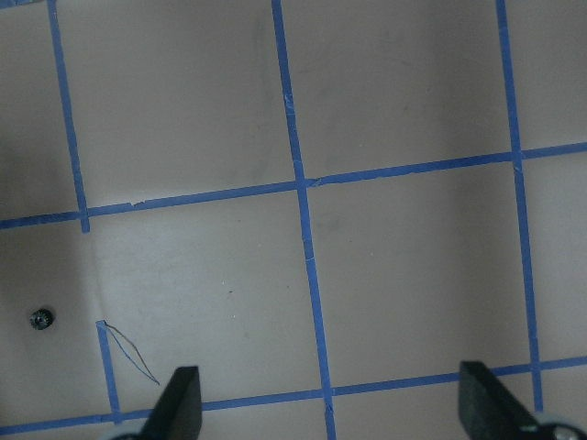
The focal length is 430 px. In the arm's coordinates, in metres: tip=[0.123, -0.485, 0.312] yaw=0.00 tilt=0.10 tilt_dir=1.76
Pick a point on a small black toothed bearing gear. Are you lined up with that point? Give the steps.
Small black toothed bearing gear: pixel (41, 318)
Going straight down, the gripper lands at: (313, 268)
Gap right in the image: about -0.308 m
Gap up in the image: about -0.050 m
Image right, in the arm's axes = (cos(yaw), sin(yaw)) = (cos(0.00), sin(0.00)) = (1.000, 0.000)
Image up, in the arm's axes = (-sin(yaw), cos(yaw)) = (0.000, 1.000)
Move = gap right * image right + gap up * image up = -0.308 * (1.000, 0.000) + (-0.050) * (0.000, 1.000) = (-0.308, -0.050) m
Target = tip + move = (0.123, -0.485) + (-0.308, -0.050) = (-0.185, -0.535) m
Length of the move = sqrt((-0.308)^2 + (-0.050)^2) = 0.312 m
Lined up (within 0.02 m)? 0.312 >= 0.02, so no
